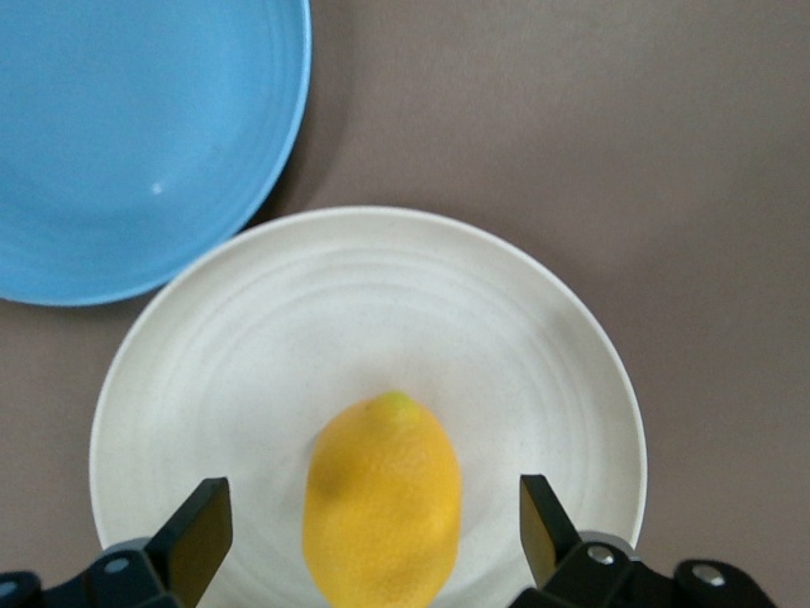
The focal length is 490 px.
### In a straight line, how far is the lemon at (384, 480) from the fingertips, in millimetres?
13 mm

